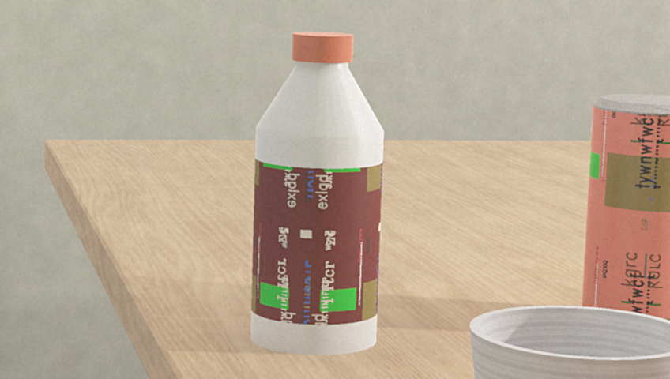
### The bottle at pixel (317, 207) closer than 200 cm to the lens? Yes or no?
yes

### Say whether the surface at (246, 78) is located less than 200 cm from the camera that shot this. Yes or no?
no

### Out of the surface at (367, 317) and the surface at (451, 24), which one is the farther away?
surface at (451, 24)

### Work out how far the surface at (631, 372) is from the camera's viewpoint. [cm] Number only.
51

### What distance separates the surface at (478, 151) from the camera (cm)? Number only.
161

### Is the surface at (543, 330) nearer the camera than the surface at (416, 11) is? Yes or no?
yes

